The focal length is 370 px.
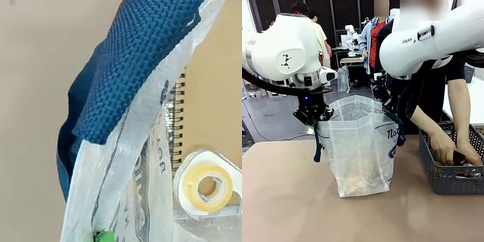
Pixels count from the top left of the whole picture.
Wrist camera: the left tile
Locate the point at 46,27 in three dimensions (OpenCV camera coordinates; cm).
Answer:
(-7.2, -9.4, 35.5)

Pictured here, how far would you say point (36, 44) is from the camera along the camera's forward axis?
0.357 meters

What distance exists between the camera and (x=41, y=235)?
0.384m

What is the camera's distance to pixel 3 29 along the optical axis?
13.95 inches

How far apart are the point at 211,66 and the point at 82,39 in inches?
4.99

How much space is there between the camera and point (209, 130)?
350mm

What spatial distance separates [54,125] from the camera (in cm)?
36.8

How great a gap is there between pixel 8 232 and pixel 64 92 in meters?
0.165

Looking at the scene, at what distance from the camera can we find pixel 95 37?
35.7 centimetres

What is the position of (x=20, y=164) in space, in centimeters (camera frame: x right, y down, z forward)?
(-10.3, 4.4, 37.3)

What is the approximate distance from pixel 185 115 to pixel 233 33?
0.311ft

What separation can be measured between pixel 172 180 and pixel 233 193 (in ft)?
0.213

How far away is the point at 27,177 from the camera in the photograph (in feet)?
1.230

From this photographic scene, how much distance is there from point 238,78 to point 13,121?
0.227m

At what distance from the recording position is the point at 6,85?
1.187 feet

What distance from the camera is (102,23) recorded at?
14.00 inches

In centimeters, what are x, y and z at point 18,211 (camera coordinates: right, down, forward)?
(-11.0, 9.6, 38.0)
